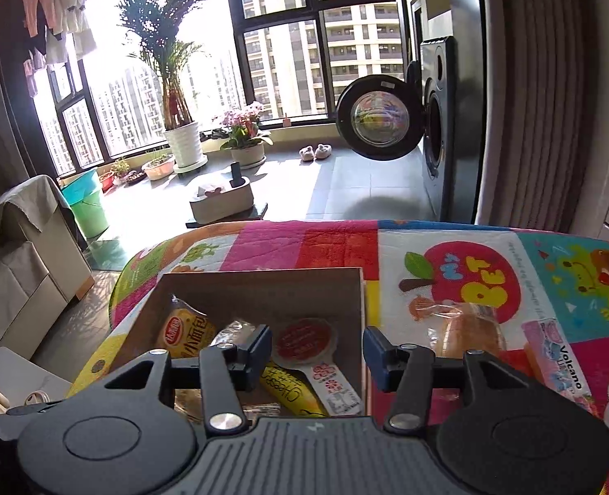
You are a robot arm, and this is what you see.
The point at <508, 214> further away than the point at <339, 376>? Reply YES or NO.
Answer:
YES.
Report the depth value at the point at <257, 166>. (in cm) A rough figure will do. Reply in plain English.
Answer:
The camera depth at the point at <257, 166> is 223 cm.
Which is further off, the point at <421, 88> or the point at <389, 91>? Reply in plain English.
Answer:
Seen from the camera, of the point at <421, 88> and the point at <389, 91> the further one is the point at <421, 88>.
